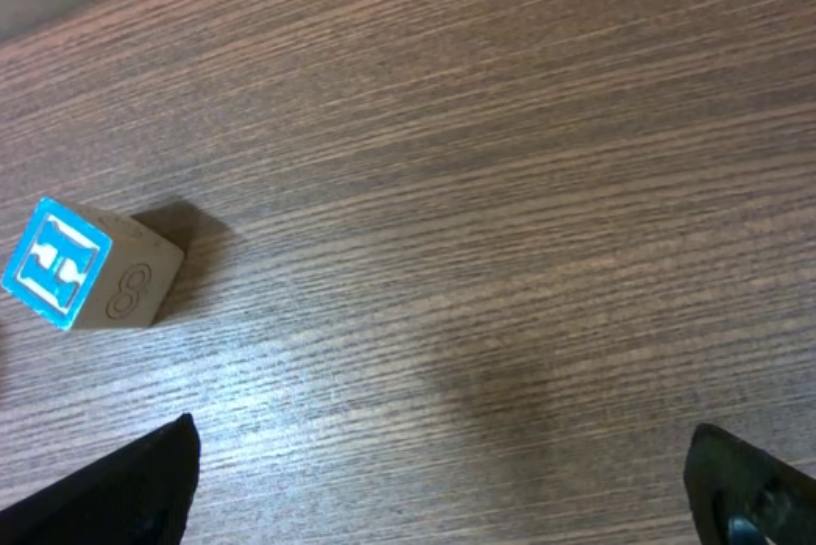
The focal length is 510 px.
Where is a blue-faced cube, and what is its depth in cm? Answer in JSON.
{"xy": [92, 266], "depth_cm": 14.1}
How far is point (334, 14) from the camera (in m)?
0.17
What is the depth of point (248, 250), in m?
0.17
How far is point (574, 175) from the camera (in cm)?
14.8
